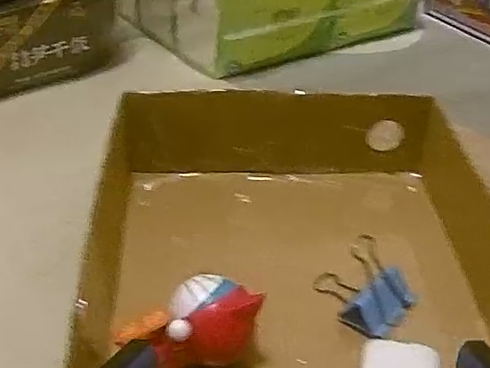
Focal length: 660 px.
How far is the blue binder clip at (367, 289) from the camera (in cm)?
37.0
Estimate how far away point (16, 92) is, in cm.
53.4
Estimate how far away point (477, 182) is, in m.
0.378
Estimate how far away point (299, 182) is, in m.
0.454
